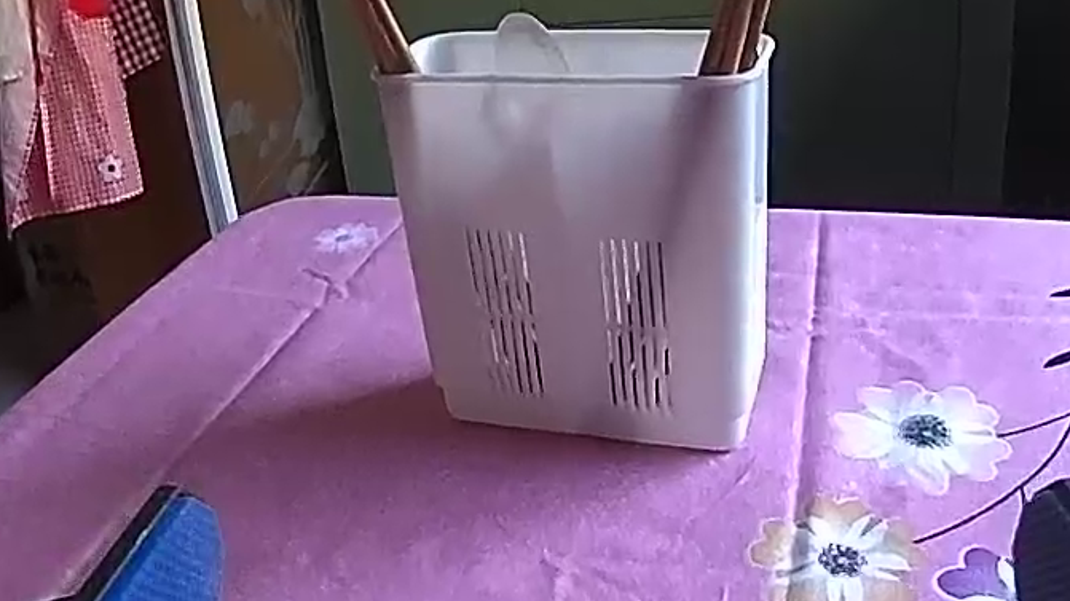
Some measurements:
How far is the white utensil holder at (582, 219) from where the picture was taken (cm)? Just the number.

35.7

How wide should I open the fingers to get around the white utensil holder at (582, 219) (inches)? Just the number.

5.5

